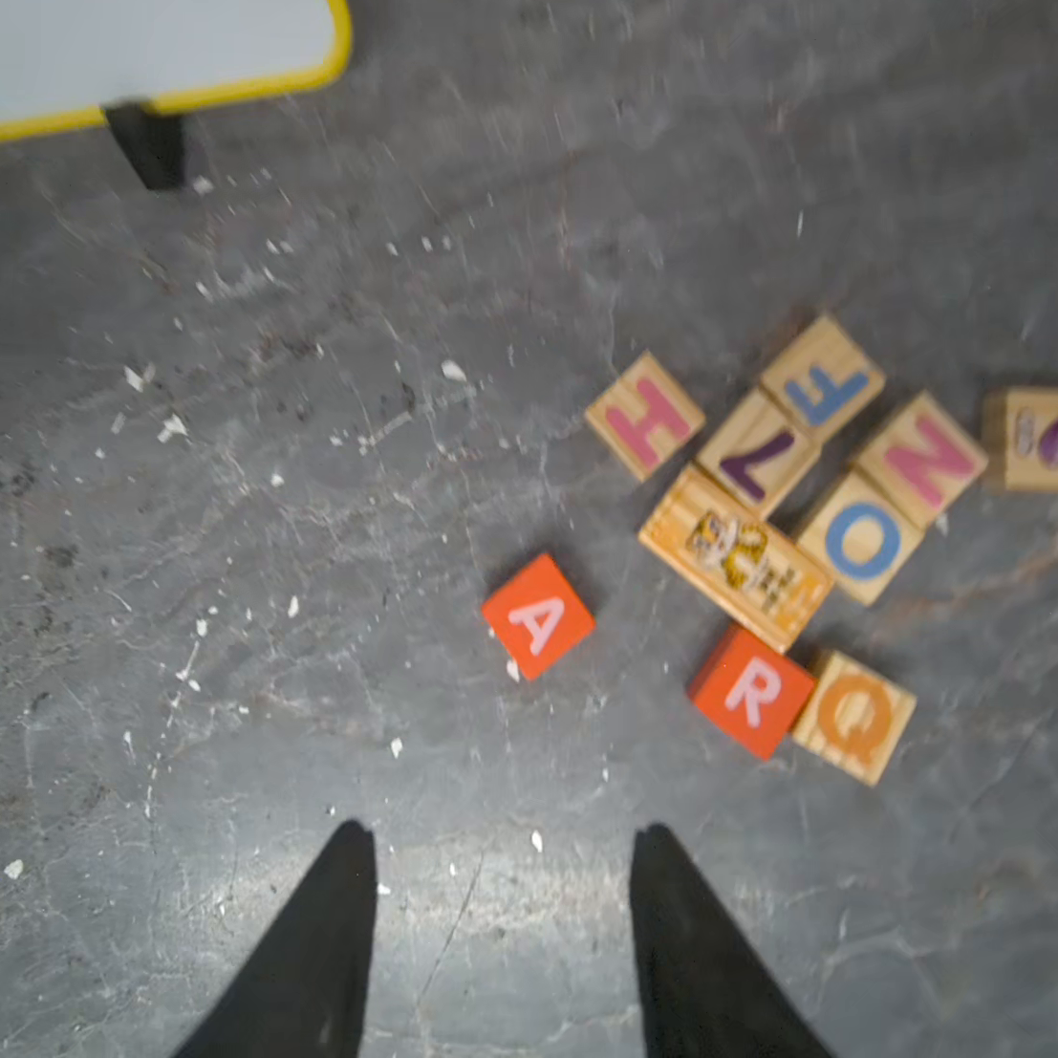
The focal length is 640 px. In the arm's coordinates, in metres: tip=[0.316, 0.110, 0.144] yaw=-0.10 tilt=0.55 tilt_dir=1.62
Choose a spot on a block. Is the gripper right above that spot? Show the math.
Block: pixel (536, 616)
Spot straight below the gripper: (546, 675)
Gap right in the picture: about -0.004 m
Gap up in the picture: about 0.019 m
Picture right, in the arm's axes = (cos(yaw), sin(yaw)) = (cos(-0.10), sin(-0.10)) = (0.995, -0.100)
Picture up, in the arm's axes = (-sin(yaw), cos(yaw)) = (0.100, 0.995)
Move = gap right * picture right + gap up * picture up = -0.004 * (0.995, -0.100) + 0.019 * (0.100, 0.995) = (-0.002, 0.019) m
New position = tip + move = (0.316, 0.110) + (-0.002, 0.019) = (0.314, 0.129) m
Distance to move = sqrt((-0.002)^2 + 0.019^2) = 0.019 m
Lined up (within 0.02 m)? 0.019 < 0.02, so yes
